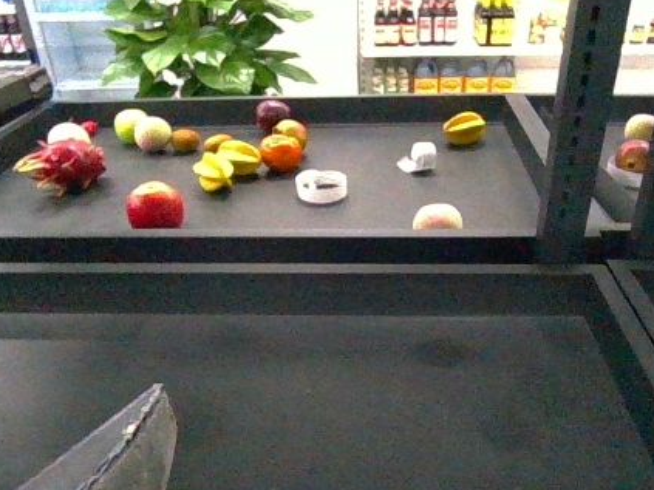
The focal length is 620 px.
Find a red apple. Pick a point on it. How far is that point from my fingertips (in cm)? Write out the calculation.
Where the fingertips would meet: at (412, 400), depth ≈ 10.0 cm
Red apple: at (155, 207), depth ≈ 112.2 cm
Ahead = object depth − fingertip depth = 112.2 − 10.0 = 102.2 cm
Right of the fingertips ≈ -39.0 cm
Down from the fingertips ≈ -12.2 cm
Distance = √(ahead² + right² + down²) = √(102.2² + (-39.0)² + (-12.2)²) = 110.1 cm
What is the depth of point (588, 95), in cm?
76.0
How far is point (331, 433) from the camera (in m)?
0.701
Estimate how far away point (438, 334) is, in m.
0.852
